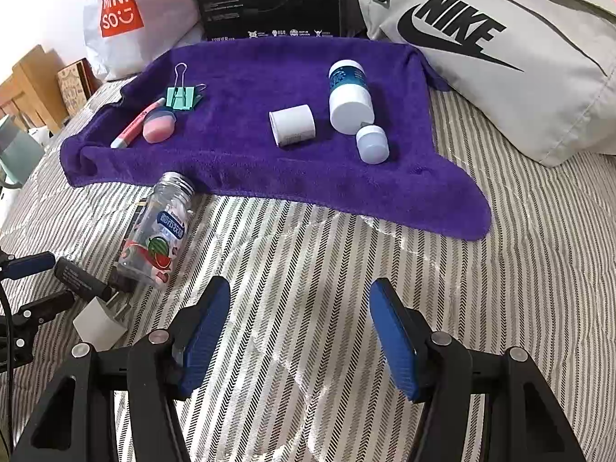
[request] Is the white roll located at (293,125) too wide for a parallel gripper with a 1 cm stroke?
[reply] yes
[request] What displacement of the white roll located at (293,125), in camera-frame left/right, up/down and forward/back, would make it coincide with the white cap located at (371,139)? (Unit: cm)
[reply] right 5.7, down 1.4, back 1.5
